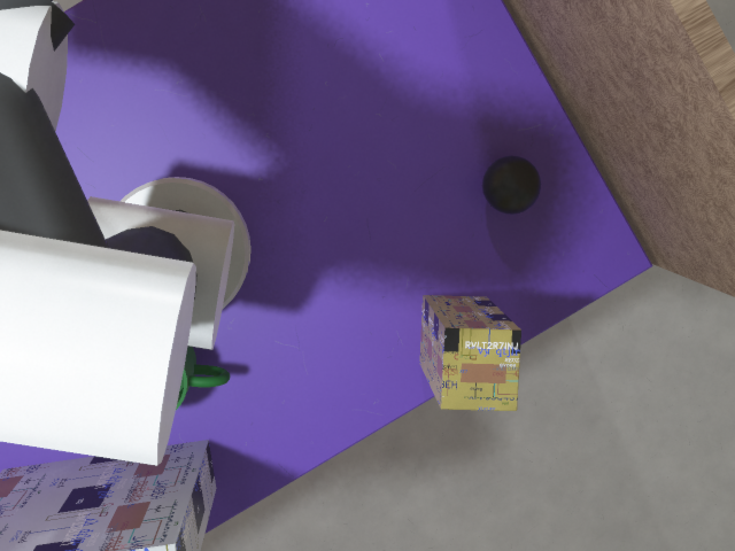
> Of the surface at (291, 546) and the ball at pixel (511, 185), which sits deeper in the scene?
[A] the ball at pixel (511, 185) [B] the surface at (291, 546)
B
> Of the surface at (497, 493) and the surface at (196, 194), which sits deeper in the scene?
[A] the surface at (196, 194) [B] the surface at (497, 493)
B
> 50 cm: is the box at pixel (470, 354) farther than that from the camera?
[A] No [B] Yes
B
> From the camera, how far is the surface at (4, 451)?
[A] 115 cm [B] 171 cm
A
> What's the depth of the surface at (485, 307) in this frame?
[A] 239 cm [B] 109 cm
B
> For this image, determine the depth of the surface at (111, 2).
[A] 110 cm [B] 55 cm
A
